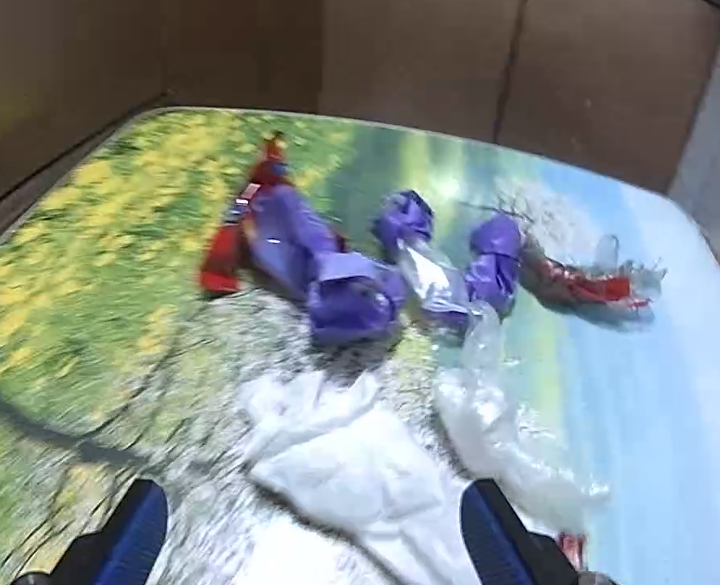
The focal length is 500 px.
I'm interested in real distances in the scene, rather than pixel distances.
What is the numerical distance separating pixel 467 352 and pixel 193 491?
0.145 m

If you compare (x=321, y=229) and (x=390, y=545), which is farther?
(x=321, y=229)

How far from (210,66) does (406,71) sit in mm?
542

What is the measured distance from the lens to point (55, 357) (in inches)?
8.95

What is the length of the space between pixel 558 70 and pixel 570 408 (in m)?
0.990

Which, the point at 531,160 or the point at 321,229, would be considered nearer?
the point at 321,229

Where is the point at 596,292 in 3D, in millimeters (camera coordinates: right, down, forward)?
(145, -3, 281)

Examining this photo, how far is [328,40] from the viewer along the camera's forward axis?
1.092 meters

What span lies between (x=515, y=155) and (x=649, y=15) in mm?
762

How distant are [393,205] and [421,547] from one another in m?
0.187

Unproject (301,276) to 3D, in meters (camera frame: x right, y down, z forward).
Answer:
(-0.031, -0.008, 0.262)

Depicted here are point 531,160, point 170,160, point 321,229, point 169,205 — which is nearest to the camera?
point 321,229

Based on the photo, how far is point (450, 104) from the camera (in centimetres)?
111.5

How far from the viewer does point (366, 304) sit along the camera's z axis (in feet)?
0.773

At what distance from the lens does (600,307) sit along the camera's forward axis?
301mm

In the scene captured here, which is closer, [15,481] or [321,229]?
[15,481]

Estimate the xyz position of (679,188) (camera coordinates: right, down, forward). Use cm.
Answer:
(75.1, -26.5, 98.2)

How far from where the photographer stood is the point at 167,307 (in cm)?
26.2

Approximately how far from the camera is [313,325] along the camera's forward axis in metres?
0.244

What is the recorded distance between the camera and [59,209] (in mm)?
334

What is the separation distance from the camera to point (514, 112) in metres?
1.076

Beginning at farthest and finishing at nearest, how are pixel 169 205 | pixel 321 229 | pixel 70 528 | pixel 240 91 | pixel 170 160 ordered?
pixel 240 91 > pixel 170 160 > pixel 169 205 > pixel 321 229 > pixel 70 528

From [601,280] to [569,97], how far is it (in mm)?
916
